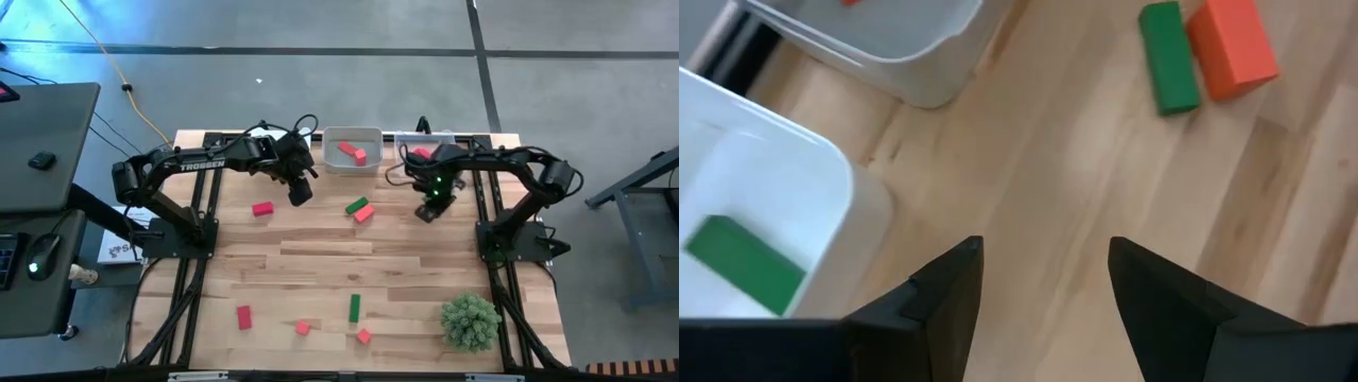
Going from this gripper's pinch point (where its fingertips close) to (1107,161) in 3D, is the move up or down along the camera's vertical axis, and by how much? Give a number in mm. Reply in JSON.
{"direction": "up", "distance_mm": 40}

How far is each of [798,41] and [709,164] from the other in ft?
0.32

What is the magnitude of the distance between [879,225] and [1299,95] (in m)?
0.29

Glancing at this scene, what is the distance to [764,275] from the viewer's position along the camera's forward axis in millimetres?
199

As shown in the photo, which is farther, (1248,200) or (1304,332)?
(1248,200)

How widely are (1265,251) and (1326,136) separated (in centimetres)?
9.3

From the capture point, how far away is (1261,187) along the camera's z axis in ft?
0.74

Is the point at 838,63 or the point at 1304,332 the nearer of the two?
the point at 1304,332

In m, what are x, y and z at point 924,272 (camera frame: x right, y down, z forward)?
(-0.022, 0.018, 0.077)

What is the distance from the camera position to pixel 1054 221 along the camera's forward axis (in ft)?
0.71

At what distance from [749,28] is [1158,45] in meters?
0.26

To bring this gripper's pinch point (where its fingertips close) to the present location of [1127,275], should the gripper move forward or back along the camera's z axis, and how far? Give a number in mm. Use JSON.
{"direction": "back", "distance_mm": 18}

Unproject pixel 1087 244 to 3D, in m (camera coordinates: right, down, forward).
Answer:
(0.042, 0.032, 0.217)

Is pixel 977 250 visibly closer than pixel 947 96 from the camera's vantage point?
Yes

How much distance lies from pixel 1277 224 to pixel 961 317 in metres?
0.23

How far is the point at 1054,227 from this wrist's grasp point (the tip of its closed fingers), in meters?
0.11

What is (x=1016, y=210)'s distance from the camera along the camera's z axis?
21.8 centimetres

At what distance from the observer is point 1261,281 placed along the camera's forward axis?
218mm

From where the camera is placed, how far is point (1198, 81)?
23.5 cm

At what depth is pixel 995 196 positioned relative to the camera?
219 mm

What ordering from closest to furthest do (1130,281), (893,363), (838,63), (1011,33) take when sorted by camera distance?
(893,363), (1130,281), (838,63), (1011,33)

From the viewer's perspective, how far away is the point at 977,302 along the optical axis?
0.10 m

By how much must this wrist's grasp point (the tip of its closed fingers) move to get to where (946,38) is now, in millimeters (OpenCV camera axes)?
(-43, -89, 45)

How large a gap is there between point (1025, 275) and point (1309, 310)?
0.602 feet

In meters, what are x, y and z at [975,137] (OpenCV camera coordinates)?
(-0.029, -0.036, 0.224)

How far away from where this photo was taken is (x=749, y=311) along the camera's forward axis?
207 millimetres

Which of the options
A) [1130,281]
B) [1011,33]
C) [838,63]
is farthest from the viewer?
[1011,33]
